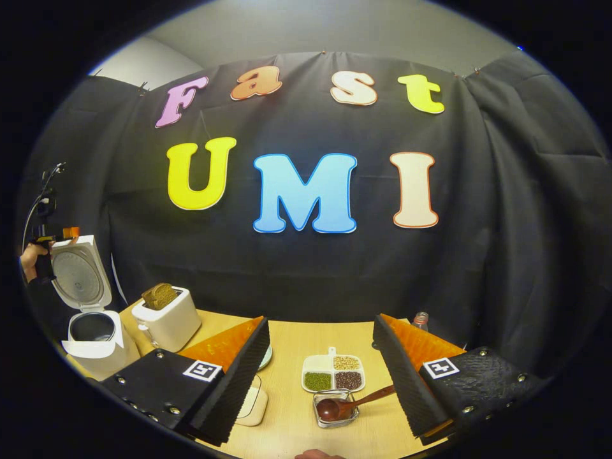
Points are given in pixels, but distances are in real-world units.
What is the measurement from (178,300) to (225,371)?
0.553 meters

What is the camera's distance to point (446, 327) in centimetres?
58.3

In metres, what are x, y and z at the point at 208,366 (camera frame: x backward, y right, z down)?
(-0.065, -0.046, 0.070)

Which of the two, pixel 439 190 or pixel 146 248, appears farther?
pixel 146 248

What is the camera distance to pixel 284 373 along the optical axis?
39.4 cm

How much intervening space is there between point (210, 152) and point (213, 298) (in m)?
0.636

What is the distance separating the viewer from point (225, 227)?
26.65 inches

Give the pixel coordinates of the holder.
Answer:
[333, 423]

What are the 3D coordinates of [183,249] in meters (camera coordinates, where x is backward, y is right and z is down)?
(-0.692, -0.478, 0.085)

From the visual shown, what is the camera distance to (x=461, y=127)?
55.9 cm

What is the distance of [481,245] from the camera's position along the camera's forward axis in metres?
0.544

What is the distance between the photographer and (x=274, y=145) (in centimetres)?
64.5

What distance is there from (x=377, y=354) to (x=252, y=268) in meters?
0.512

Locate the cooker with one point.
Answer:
(95, 331)

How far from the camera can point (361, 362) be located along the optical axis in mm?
415

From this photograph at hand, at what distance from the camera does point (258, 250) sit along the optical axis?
677 mm

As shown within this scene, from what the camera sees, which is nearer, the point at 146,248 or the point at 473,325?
the point at 473,325

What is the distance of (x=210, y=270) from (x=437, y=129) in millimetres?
1081
